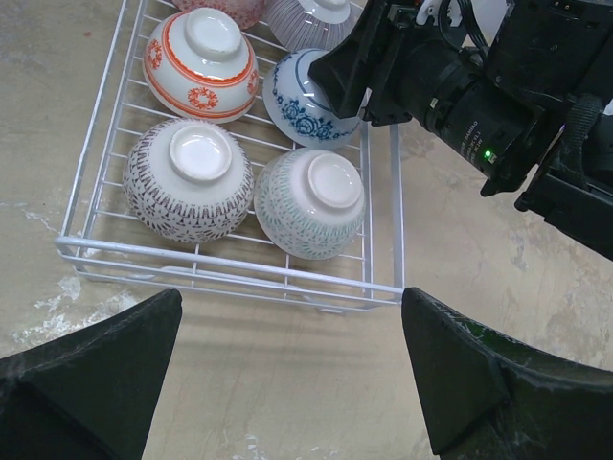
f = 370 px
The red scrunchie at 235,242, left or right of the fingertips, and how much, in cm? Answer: I can't see the red scrunchie here.
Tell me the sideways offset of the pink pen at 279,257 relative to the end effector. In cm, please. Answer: The camera can't see the pink pen from here.
